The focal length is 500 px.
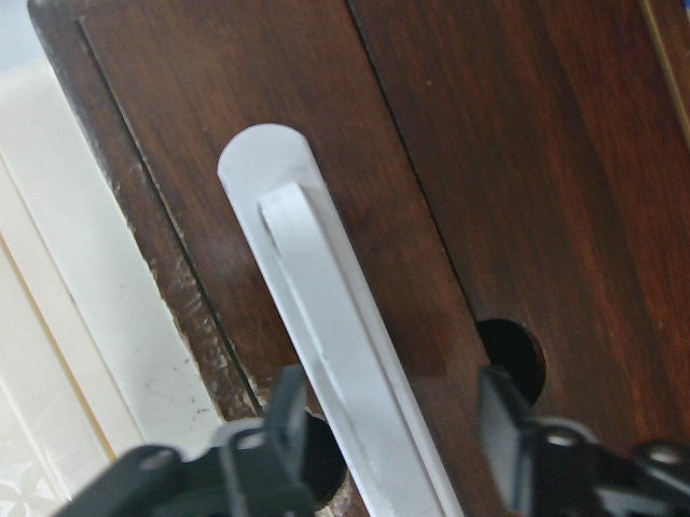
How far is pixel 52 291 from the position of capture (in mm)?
167

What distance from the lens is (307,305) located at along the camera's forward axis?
0.484 feet

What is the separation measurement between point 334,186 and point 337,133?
1.8 cm

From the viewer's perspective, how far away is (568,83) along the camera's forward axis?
174 millimetres

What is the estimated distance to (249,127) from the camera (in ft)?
0.532

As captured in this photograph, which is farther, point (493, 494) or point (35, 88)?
point (493, 494)

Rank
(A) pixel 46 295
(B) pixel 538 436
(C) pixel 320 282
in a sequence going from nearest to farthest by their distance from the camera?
(B) pixel 538 436
(C) pixel 320 282
(A) pixel 46 295

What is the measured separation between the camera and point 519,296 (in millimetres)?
179

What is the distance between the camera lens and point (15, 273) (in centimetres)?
16.5

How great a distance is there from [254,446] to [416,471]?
0.219 feet

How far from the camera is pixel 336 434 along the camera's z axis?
0.520 feet

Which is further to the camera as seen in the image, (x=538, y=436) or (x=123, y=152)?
(x=123, y=152)

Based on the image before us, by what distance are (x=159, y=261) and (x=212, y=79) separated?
0.061m

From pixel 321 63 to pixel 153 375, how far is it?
0.389 feet

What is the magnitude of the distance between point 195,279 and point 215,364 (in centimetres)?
2.9

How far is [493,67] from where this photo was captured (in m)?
0.170

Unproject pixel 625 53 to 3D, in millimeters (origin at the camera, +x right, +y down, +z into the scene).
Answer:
(95, -71, 175)

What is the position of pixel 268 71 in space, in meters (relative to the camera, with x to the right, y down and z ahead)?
(-0.027, -0.059, 0.162)

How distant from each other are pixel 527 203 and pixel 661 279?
0.059 metres

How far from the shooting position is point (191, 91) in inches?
6.26

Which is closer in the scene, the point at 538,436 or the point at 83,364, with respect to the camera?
the point at 538,436

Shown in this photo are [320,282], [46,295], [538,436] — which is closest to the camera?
[538,436]

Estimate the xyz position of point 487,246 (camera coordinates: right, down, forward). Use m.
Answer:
(0.047, -0.004, 0.176)
